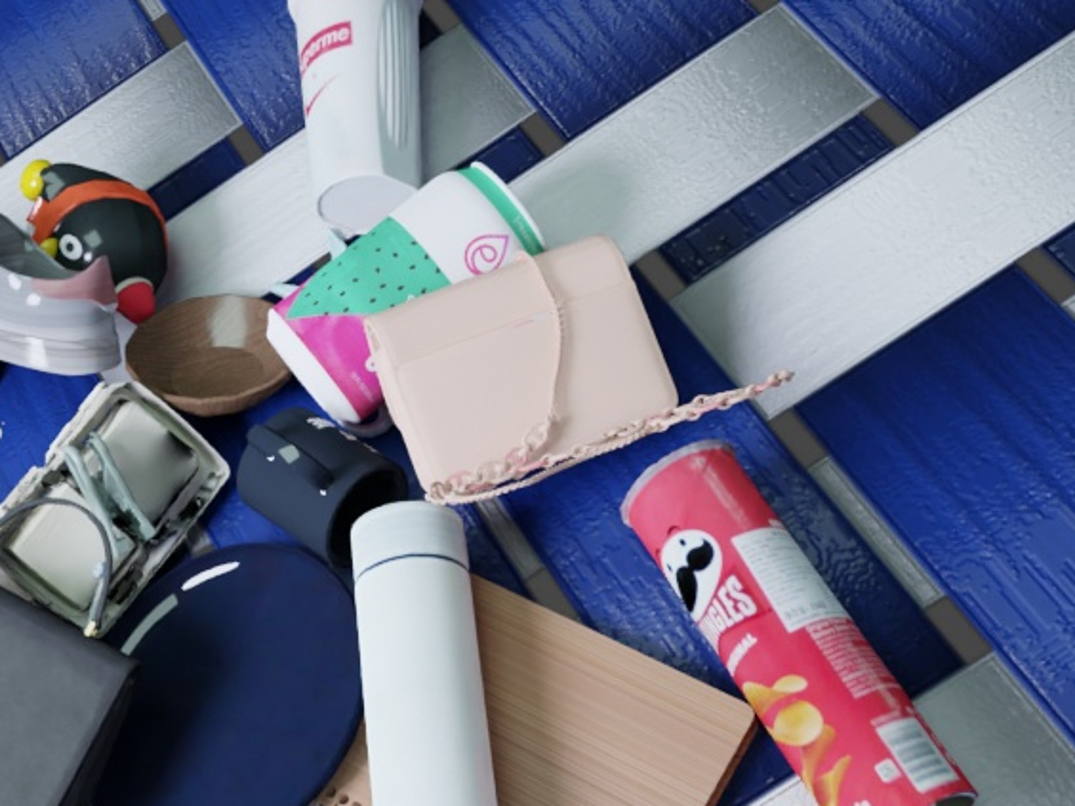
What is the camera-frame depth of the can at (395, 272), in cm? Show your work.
Edges: (301, 383), (518, 197)
Real size across the line of sight ≈ 17.5 cm
Apparent size = √((518 - 301)² + (383 - 197)²) = 286 px
Focal length ≈ 1750 px
Depth = focal length · real size / apparent size = 1750 · 17.5 / 286 = 107.1 cm
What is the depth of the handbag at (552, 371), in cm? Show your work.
Edges: (437, 504), (786, 370)
Real size across the line of sight ≈ 20.4 cm
Apparent size = √((786 - 437)² + (504 - 370)²) = 374 px
Depth = focal length · real size / apparent size = 1750 · 20.4 / 374 = 95.5 cm
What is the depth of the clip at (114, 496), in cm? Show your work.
Edges: (79, 445), (140, 545)
Real size across the line of sight ≈ 7.1 cm
Apparent size = √((140 - 79)² + (545 - 445)²) = 117 px
Depth = focal length · real size / apparent size = 1750 · 7.1 / 117 = 106.2 cm
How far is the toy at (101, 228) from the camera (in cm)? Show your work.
Edges: (26, 166), (165, 279)
Real size across the line of sight ≈ 12.2 cm
Apparent size = √((165 - 26)² + (279 - 166)²) = 179 px
Depth = focal length · real size / apparent size = 1750 · 12.2 / 179 = 119.3 cm
